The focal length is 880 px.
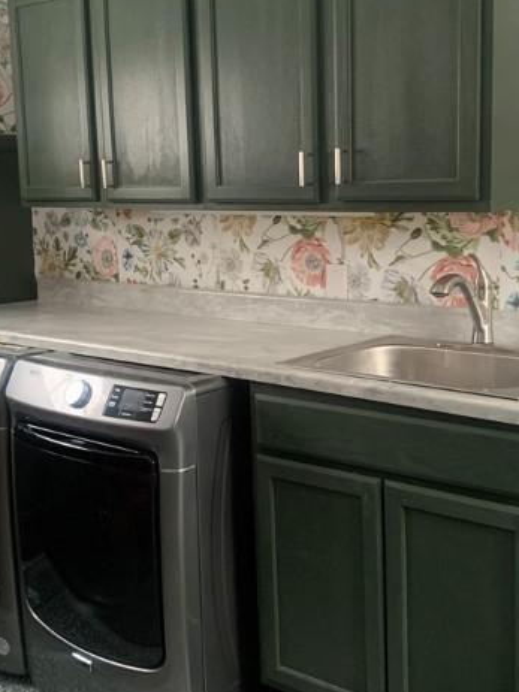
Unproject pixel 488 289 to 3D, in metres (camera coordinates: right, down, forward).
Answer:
(0.59, -0.15, 2.23)

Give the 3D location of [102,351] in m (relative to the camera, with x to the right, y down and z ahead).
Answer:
(-0.43, 0.02, 2.43)

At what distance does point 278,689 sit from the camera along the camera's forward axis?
7.27ft

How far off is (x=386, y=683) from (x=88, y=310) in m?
1.88

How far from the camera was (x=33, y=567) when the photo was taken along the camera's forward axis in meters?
2.45

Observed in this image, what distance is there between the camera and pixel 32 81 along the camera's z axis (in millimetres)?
2989

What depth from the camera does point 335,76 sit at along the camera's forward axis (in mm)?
2177

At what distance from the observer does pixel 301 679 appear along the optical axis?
2143mm

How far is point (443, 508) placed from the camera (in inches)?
71.5

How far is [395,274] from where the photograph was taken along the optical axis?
2.53 m

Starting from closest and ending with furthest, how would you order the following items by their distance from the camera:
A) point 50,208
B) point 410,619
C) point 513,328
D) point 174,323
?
point 410,619
point 513,328
point 174,323
point 50,208

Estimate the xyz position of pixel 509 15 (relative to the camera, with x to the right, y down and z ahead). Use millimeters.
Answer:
(575, -761, 1969)

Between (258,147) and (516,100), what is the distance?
0.71 m

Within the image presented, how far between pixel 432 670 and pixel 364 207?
3.57 ft

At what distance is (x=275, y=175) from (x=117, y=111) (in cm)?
68

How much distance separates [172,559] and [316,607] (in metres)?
0.35

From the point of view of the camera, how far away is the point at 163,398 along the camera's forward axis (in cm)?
207

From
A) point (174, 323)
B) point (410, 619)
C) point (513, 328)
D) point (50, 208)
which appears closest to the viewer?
point (410, 619)

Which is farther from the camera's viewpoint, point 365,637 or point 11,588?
point 11,588

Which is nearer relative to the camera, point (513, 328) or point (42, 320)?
point (513, 328)

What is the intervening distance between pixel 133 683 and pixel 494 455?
1.10m

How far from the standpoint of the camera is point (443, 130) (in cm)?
202
